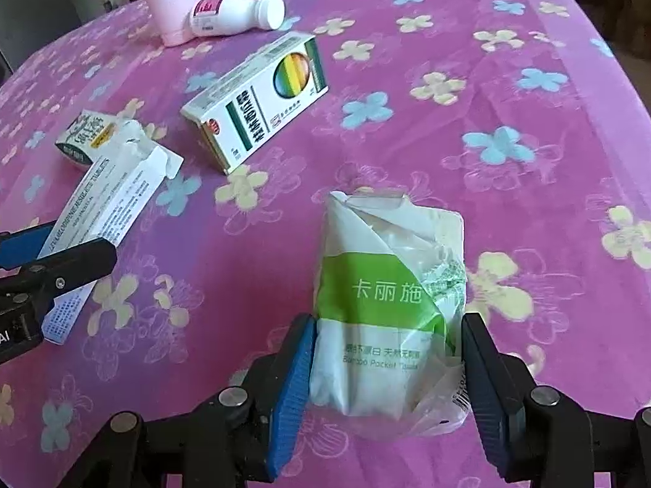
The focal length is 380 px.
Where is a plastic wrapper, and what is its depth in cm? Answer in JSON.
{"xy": [392, 273], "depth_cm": 11.4}
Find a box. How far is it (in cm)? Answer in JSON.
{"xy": [282, 78], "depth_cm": 23.6}
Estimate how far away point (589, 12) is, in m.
1.21
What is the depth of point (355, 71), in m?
0.29
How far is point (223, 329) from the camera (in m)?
0.18
